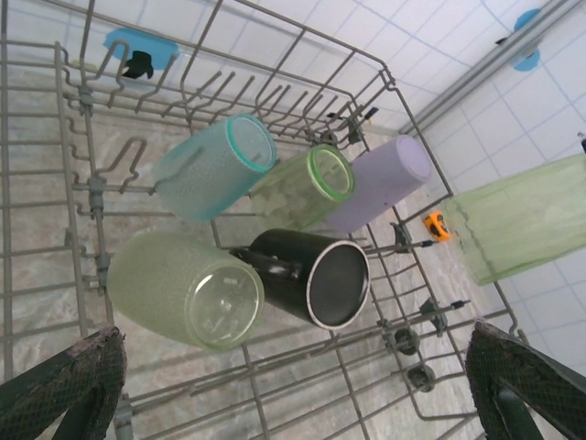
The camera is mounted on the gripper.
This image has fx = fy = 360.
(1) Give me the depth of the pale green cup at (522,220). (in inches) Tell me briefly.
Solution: Around 11.5 inches.
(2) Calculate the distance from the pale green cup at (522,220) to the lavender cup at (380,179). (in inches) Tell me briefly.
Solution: Approximately 5.9 inches.
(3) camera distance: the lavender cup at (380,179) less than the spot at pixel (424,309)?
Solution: Yes.
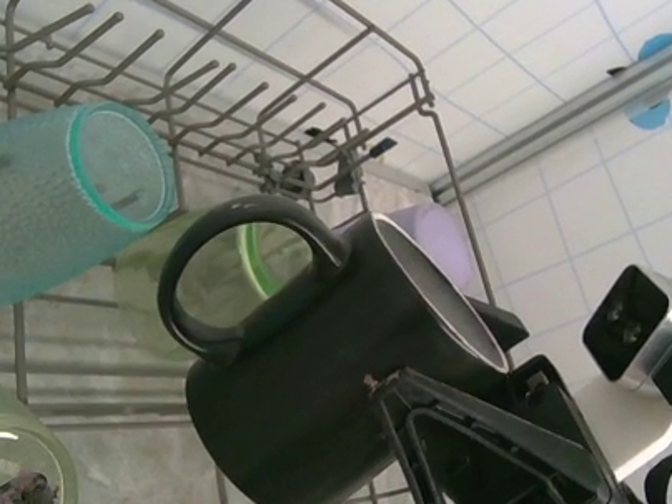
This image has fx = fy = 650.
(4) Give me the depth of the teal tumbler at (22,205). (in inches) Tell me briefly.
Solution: Around 9.9 inches.
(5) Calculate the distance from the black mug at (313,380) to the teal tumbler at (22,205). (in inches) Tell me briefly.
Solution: Approximately 5.2 inches.
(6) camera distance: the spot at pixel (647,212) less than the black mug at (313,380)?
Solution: No.
